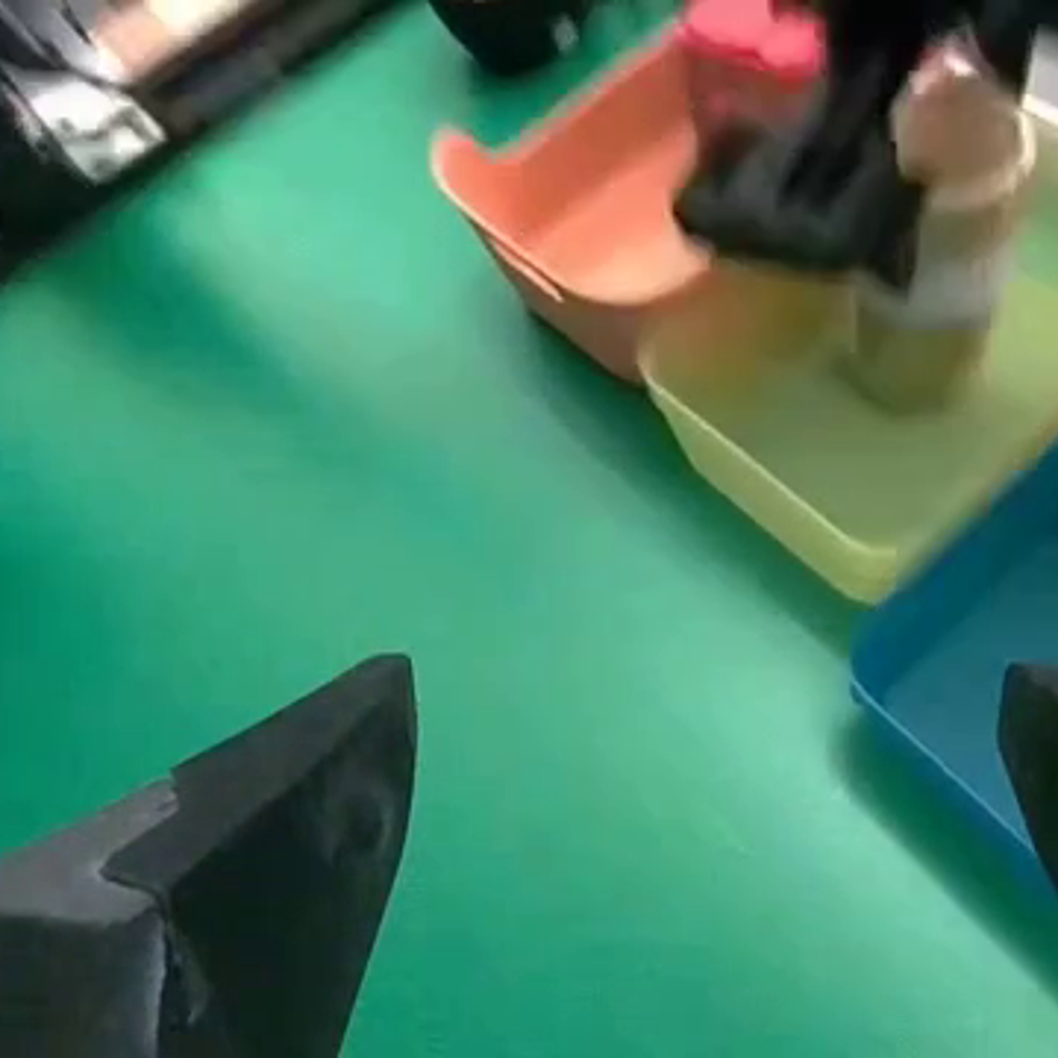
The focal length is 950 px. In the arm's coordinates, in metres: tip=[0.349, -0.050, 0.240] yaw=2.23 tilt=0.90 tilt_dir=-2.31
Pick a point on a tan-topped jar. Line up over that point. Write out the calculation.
Tan-topped jar: at (936, 242)
Spot straight below the gripper: (824, 946)
Gap right in the image ~ 0.062 m
Gap up in the image ~ 0.202 m
Image right, in the arm's axes = (cos(yaw), sin(yaw)) = (cos(2.23), sin(2.23)) = (-0.612, 0.790)
Image up, in the arm's axes = (-sin(yaw), cos(yaw)) = (-0.790, -0.612)
Move = gap right * image right + gap up * image up = 0.062 * (-0.612, 0.790) + 0.202 * (-0.790, -0.612) = (-0.198, -0.075) m
Goal = tip + move = (0.349, -0.050) + (-0.198, -0.075) = (0.151, -0.125) m
Distance to move = sqrt((-0.198)**2 + (-0.075)**2) = 0.212 m
Already lined up (within 0.02 m)? 0.212 >= 0.02, so no
